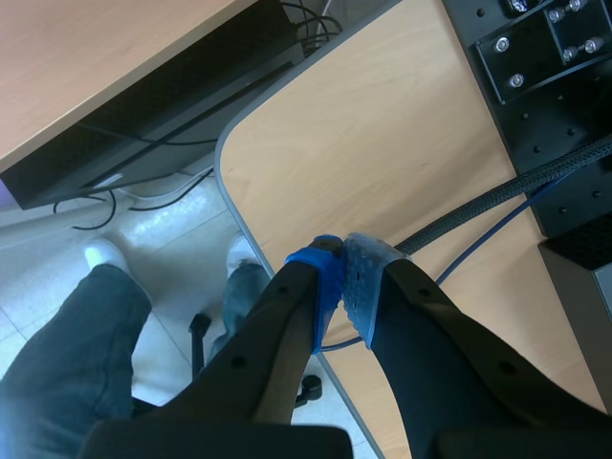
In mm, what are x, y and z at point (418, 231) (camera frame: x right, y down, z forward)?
(94, -4, 325)

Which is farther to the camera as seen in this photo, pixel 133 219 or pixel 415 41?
pixel 133 219

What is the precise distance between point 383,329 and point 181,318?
1201mm

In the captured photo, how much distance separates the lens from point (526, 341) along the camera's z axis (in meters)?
0.366

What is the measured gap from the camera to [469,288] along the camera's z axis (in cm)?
35.7

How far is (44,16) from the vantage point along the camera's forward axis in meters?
0.332

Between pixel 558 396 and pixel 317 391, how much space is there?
1224 mm

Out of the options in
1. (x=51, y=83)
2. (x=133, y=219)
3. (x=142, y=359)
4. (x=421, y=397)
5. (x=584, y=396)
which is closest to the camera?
(x=421, y=397)

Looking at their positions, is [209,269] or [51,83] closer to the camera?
[51,83]

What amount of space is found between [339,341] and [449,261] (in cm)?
13.2

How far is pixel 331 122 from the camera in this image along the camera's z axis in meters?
0.329

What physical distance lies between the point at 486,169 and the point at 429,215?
0.063 meters

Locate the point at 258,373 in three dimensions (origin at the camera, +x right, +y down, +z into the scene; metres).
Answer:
(-0.009, 0.024, 0.067)

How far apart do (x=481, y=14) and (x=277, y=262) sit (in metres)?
0.270

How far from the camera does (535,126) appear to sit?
314 mm

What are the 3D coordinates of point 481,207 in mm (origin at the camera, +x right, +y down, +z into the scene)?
(142, -24, 309)

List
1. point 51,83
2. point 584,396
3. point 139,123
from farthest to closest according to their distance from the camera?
1. point 139,123
2. point 584,396
3. point 51,83

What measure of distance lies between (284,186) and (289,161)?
0.024 m

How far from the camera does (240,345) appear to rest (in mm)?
73

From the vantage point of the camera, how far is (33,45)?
0.339 m

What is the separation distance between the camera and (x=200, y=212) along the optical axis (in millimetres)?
1112

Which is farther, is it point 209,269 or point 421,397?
point 209,269

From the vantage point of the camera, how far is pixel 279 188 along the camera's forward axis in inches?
13.58
